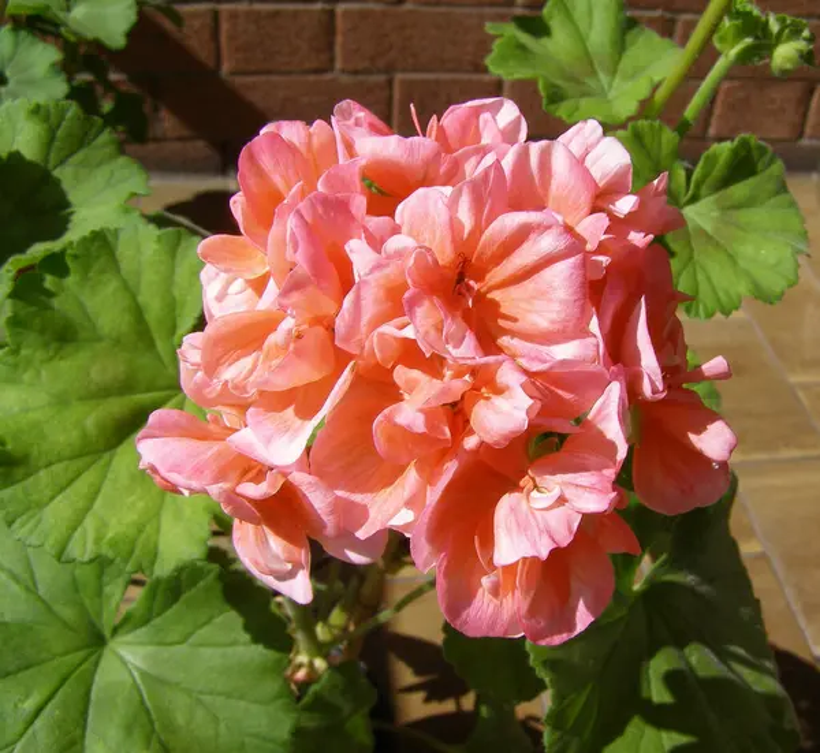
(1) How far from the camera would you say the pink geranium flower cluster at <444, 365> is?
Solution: approx. 27 centimeters
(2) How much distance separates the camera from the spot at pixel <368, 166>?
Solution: approx. 28 centimeters
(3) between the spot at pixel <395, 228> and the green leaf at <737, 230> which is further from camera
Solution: the green leaf at <737, 230>
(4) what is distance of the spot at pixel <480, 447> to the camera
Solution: approx. 27 centimeters
